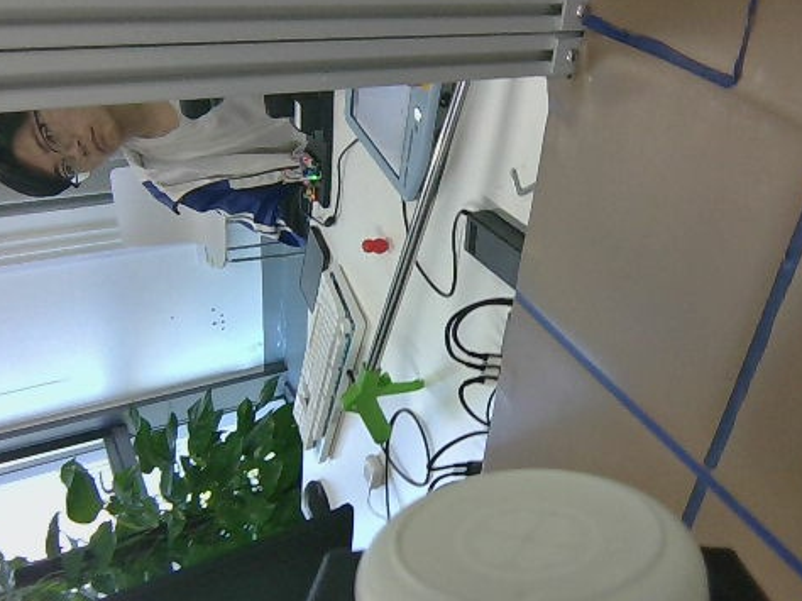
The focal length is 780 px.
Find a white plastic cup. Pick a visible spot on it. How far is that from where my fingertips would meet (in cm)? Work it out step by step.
Where the fingertips would meet: at (529, 593), depth ≈ 16.0 cm
White plastic cup: at (518, 589), depth ≈ 11.6 cm
Ahead = object depth − fingertip depth = 11.6 − 16.0 = -4.4 cm
Right of the fingertips ≈ -0.5 cm
Down from the fingertips ≈ -1.7 cm
Distance = √(ahead² + right² + down²) = √((-4.4)² + (-0.5)² + (-1.7)²) = 4.7 cm
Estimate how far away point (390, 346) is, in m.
1.148
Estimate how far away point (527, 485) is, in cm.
14.7
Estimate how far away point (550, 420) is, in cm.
69.5
